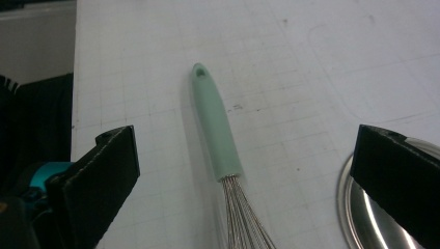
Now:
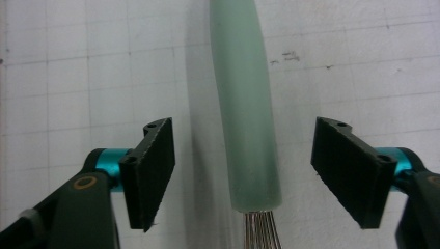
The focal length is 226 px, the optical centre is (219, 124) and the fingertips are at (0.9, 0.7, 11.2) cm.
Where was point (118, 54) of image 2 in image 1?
[143, 116]
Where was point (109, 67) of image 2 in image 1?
[138, 123]
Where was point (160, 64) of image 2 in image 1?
[167, 118]
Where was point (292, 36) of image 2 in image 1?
[236, 97]
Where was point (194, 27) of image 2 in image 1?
[184, 98]
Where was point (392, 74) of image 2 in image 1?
[291, 109]
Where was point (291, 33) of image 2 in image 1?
[236, 96]
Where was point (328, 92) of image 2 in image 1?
[260, 122]
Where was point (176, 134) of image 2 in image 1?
[179, 153]
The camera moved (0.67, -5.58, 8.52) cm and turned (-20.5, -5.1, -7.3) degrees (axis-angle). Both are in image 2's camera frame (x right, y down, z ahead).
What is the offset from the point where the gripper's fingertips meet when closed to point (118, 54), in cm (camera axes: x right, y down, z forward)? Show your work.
Same point in image 1: (143, 116)
Lens distortion: small
Corrected for the turn = (143, 116) rotated by (20.5, 5.1, 7.3) degrees = (166, 22)
Parallax in x = 166 − 118 = 48 px
Pixels from centre = 166 − 219 = -53 px
Depth = (focal length × move right − pixels from centre × move ahead) ÷ parallax = (226 × 0.67 − (-53) × 8.52) ÷ 48 = (151.42 − (-451.56)) ÷ 48 = 602.98 ÷ 48 = 12.6 cm
Right of the camera = (x − centre x) × depth ÷ focal length = (118 − 219) × 12.6 ÷ 226 = -5.6 cm
Down from the camera = (y − centre y) × depth ÷ focal length = (54 − 124) × 12.6 ÷ 226 = -3.9 cm
Offset = (right, down, depth) − fingertips = (-5.6, -3.9, 12.6) − (0.9, 0.7, 11.2) = (-6.5, -4.6, 1.4) cm
Between the fingers? no
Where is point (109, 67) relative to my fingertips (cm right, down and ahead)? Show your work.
Same point in image 1: (138, 123)
Lens distortion: small
Corrected for the turn = (138, 123) rotated by (20.5, 5.1, 7.3) degrees = (161, 30)
Parallax in x = 161 − 109 = 52 px
Pixels from centre = 161 − 219 = -58 px
Depth = (focal length × move right − pixels from centre × move ahead) ÷ parallax = (226 × 0.67 − (-58) × 8.52) ÷ 52 = (151.42 − (-494.16)) ÷ 52 = 645.58 ÷ 52 = 12.4 cm
Right of the camera = (x − centre x) × depth ÷ focal length = (109 − 219) × 12.4 ÷ 226 = -6.0 cm
Down from the camera = (y − centre y) × depth ÷ focal length = (67 − 124) × 12.4 ÷ 226 = -3.1 cm
Offset = (right, down, depth) − fingertips = (-6.0, -3.1, 12.4) − (0.9, 0.7, 11.2) = (-6.9, -3.8, 1.2) cm
Between the fingers? no
